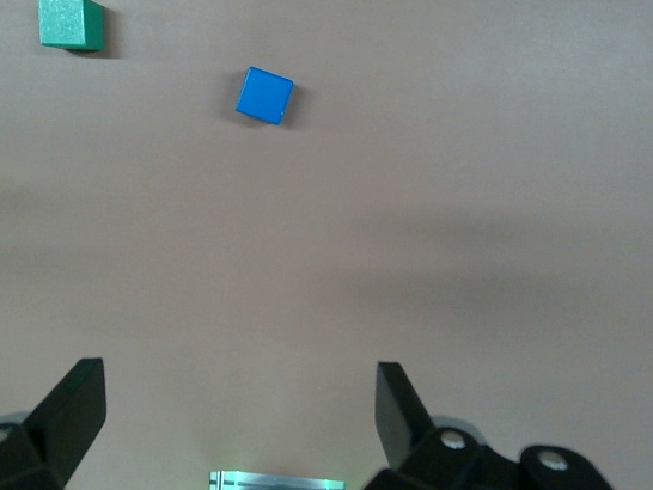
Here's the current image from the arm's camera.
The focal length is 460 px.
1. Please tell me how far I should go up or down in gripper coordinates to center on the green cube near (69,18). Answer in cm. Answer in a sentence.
Move the gripper 21.5 centimetres up.
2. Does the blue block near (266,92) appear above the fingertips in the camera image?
Yes.
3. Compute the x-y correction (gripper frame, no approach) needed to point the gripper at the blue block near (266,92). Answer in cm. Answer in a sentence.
Move 0.4 centimetres right and 14.0 centimetres up.
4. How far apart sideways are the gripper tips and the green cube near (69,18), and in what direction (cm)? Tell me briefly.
Probably 19.9 centimetres left.
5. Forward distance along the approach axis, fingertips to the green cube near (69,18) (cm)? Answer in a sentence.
I'd say 34.1 centimetres.
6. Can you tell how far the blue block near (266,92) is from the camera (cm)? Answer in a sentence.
It's 49.4 centimetres away.
